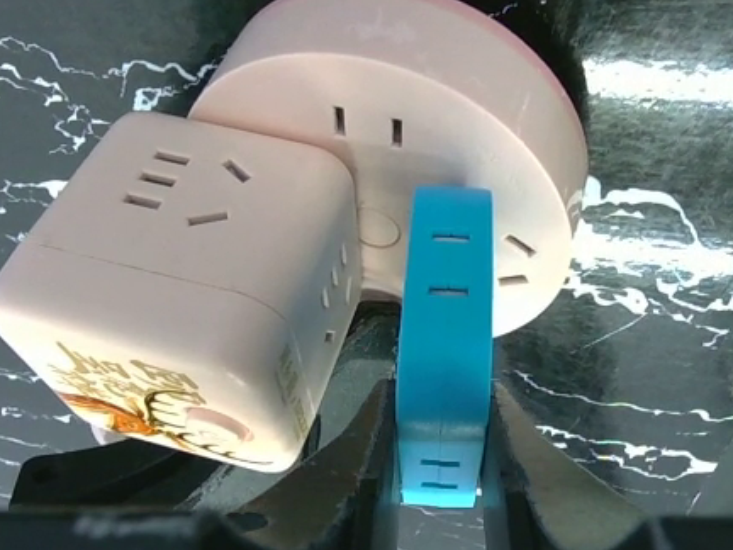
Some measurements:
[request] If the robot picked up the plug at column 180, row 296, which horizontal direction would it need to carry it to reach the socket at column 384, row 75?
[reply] Right.
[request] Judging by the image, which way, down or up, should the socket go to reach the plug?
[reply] Down.
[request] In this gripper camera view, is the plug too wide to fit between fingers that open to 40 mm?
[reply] Yes.
